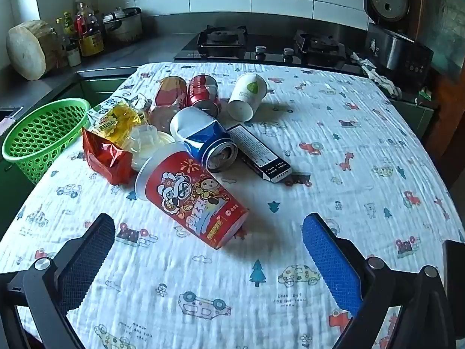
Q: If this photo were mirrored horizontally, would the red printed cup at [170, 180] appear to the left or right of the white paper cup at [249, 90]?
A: right
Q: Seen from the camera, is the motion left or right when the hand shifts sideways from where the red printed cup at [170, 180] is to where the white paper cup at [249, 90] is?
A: right
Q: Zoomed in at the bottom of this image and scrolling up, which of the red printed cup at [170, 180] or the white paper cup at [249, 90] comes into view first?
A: the red printed cup
